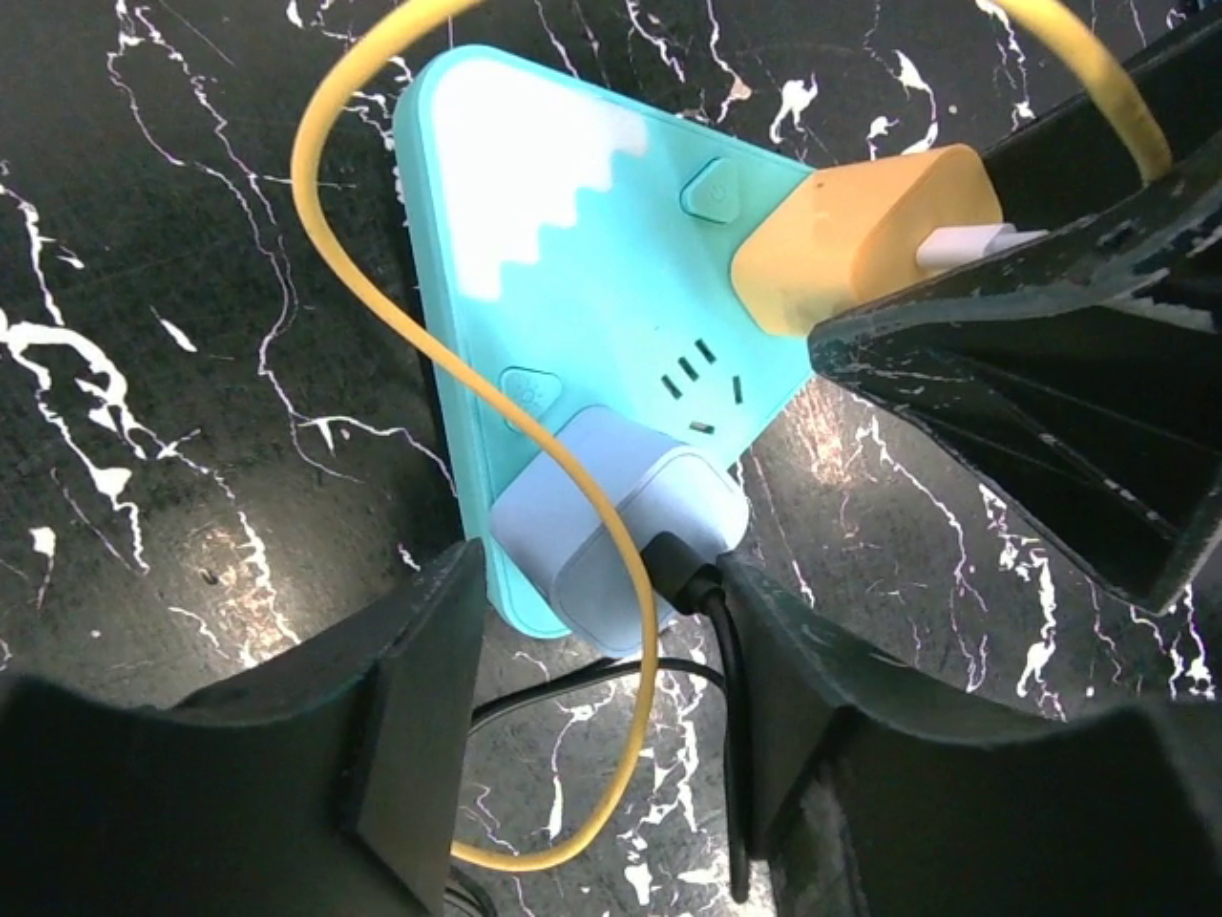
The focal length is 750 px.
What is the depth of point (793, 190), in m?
0.183
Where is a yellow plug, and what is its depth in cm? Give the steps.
Pixel: (833, 249)
Edge pixels: (736, 288), (983, 172)
Size in pixels = √((983 - 736)² + (288 - 172)²) = 273 px
Actual size ≈ 5.8 cm
Distance from the camera = focal length · actual size / size in pixels = 750 · 5.8 / 273 = 15.9 cm
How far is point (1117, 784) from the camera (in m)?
0.038
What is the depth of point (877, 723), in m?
0.063
